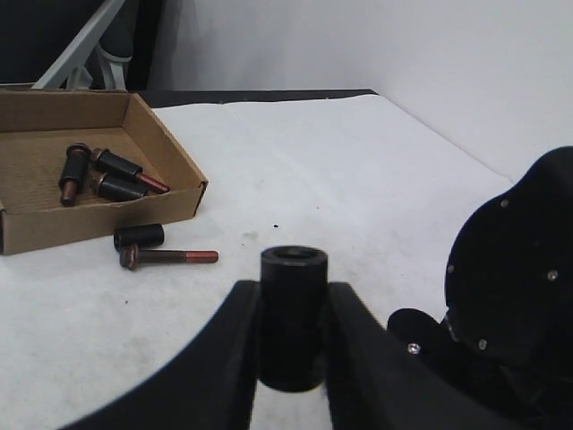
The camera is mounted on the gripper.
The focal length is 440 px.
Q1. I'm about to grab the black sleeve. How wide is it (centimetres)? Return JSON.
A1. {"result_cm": 1.5}

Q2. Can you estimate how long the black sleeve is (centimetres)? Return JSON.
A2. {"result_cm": 3.6}

